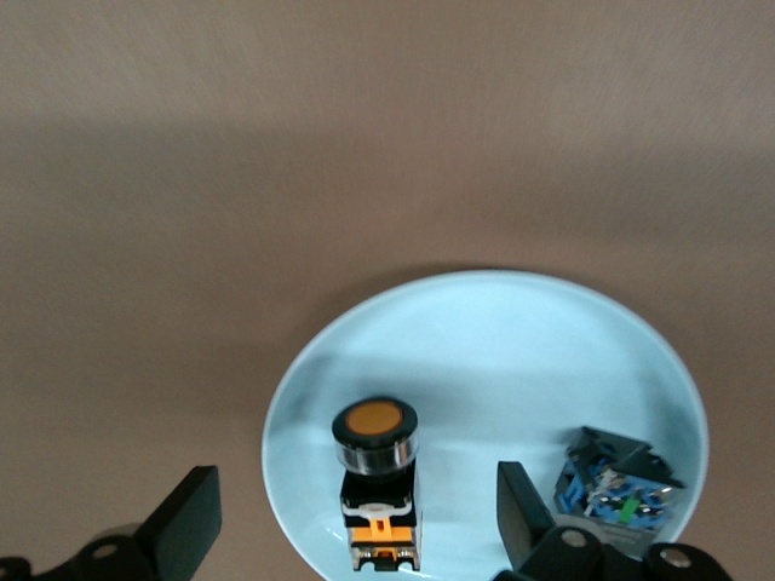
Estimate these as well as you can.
How far must the end effector move forward until its tips are level with the blue plate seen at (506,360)? 0.033 m ahead.
In this picture, the blue plate is left of the gripper or right? For the blue plate, it's right.
According to the camera on the gripper, do we move up or down to point at the blue plate? Up, toward the blue plate.
